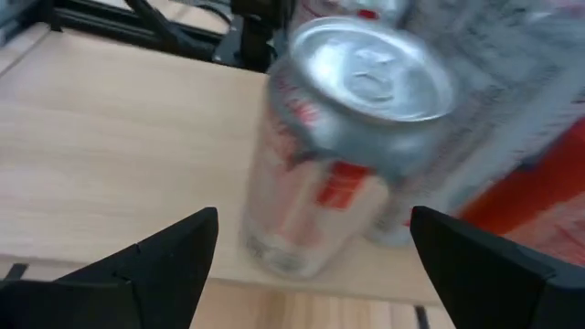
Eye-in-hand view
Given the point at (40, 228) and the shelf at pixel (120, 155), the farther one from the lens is the shelf at pixel (120, 155).
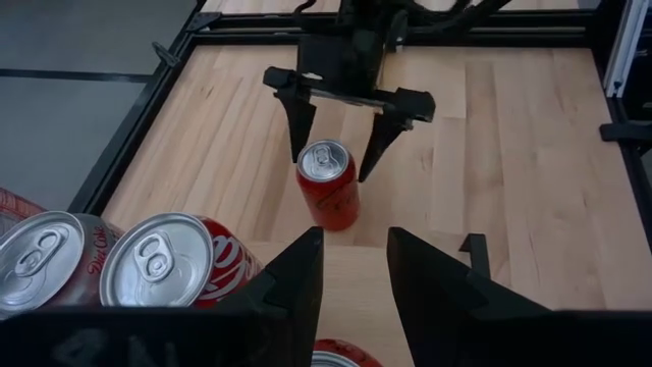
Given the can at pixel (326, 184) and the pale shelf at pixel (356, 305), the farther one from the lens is the can.
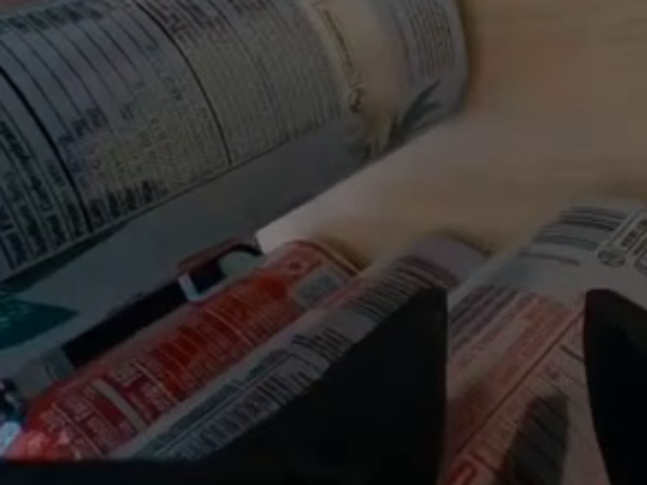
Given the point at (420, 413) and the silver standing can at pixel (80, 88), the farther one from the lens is the silver standing can at pixel (80, 88).
